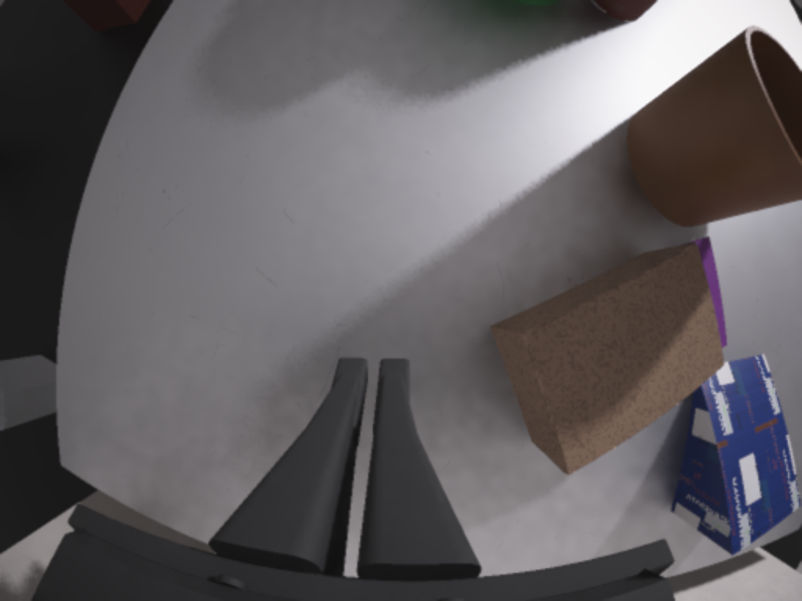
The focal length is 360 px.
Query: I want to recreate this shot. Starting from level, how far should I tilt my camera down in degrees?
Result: 88 degrees
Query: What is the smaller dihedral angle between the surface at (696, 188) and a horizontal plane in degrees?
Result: 90 degrees
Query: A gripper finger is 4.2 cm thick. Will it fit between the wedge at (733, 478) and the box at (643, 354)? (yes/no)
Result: no
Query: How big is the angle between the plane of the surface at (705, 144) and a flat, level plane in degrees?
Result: 90 degrees
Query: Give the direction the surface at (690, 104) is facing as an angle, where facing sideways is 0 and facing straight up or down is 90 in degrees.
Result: 0 degrees
